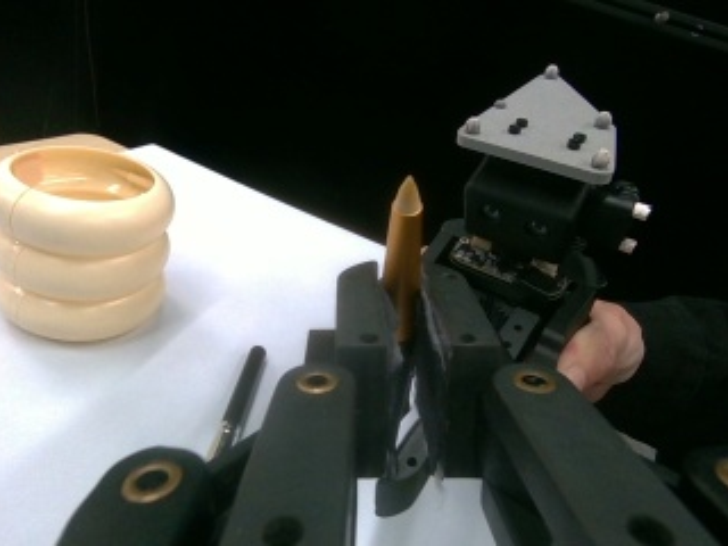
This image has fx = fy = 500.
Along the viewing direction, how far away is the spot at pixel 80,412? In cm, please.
I'd say 26.7 cm.
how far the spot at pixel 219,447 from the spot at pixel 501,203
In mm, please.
My estimate is 194 mm.
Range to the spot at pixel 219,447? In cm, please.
Somewhere near 26.6 cm.
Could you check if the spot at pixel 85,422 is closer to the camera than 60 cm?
Yes.
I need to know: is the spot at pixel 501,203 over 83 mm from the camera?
Yes.
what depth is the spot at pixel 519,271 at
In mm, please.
207 mm or so.
